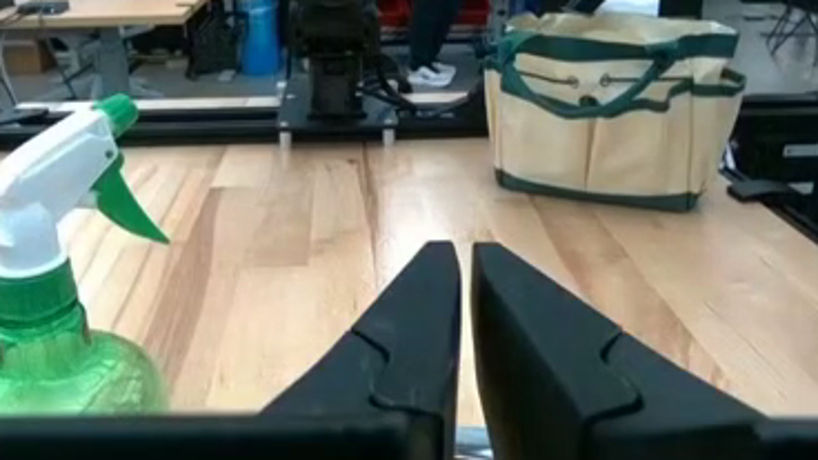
### Were the photo printed and hung upside down on a wall, which of the green nozzle cap @ [121, 112] or the bottle @ [63, 370] would be seen nearer the ceiling?
1. the bottle
2. the green nozzle cap
1

### Suppose you trimmed away the left half of the picture. Would most of the green nozzle cap @ [121, 112] remain?
1. yes
2. no
2

### Would someone who claims the green nozzle cap @ [121, 112] lies left of the image centre be mistaken?
1. no
2. yes
1

